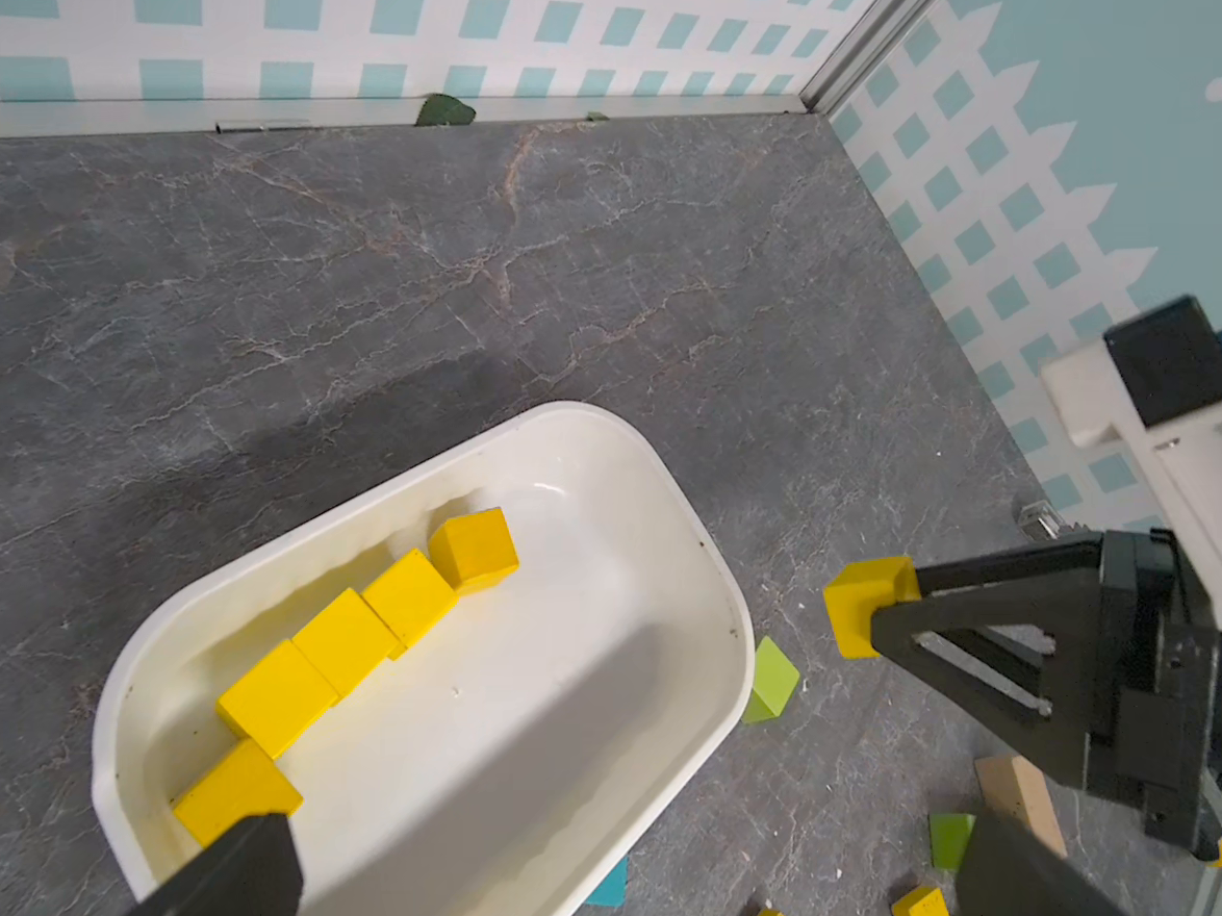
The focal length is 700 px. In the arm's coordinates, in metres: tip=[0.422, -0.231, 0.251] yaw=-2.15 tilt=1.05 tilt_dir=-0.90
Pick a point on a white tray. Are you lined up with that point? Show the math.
White tray: at (491, 770)
Going straight down, the gripper lands at: (336, 865)
Gap right in the image ≈ 0.060 m
Gap up in the image ≈ 0.036 m
Image right, in the arm's axes = (cos(yaw), sin(yaw)) = (cos(-2.15), sin(-2.15)) = (-0.547, -0.837)
Image up, in the arm's axes = (-sin(yaw), cos(yaw)) = (0.837, -0.547)
Move = gap right × image right + gap up × image up = 0.060 × (-0.547, -0.837) + 0.036 × (0.837, -0.547) = (-0.003, -0.070) m
New position = tip + move = (0.422, -0.231) + (-0.003, -0.070) = (0.419, -0.301) m
Distance to move = √((-0.003)² + (-0.070)²) = 0.070 m
Lined up (within 0.02 m)? 0.070 ≥ 0.02, so no
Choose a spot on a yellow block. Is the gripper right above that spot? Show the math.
Yellow block: at (242, 787)
Going straight down, the gripper lands at: (336, 865)
Gap right in the image ≈ -0.040 m
Gap up in the image ≈ 0.023 m
Image right, in the arm's axes = (cos(yaw), sin(yaw)) = (cos(-2.15), sin(-2.15)) = (-0.547, -0.837)
Image up, in the arm's axes = (-sin(yaw), cos(yaw)) = (0.837, -0.547)
Move = gap right × image right + gap up × image up = -0.040 × (-0.547, -0.837) + 0.023 × (0.837, -0.547) = (0.041, 0.021) m
New position = tip + move = (0.422, -0.231) + (0.041, 0.021) = (0.463, -0.210) m
Distance to move = √(0.041² + 0.021²) = 0.046 m
Lined up (within 0.02 m)? 0.046 ≥ 0.02, so no
